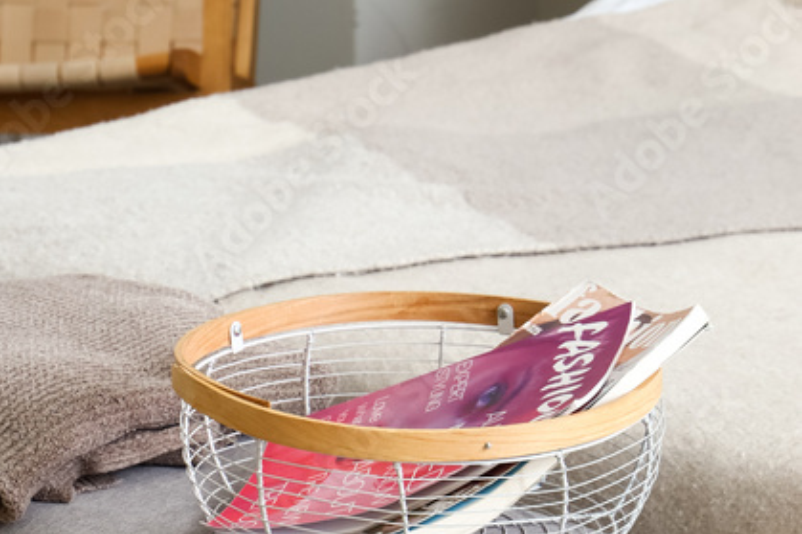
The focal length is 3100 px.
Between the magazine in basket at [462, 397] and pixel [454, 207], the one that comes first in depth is the magazine in basket at [462, 397].
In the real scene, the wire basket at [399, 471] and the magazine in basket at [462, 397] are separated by 0.13m, point to point.
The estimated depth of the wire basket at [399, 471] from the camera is 1.83m.
